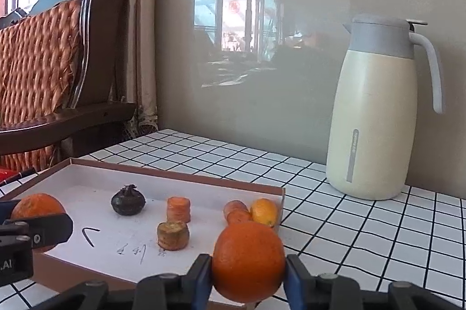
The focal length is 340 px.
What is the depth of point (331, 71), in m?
0.594
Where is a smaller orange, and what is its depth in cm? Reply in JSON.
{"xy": [249, 262], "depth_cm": 12.7}
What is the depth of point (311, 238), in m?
0.395
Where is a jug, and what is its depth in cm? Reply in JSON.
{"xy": [379, 110], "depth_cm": 44.0}
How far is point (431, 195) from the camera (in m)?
0.512
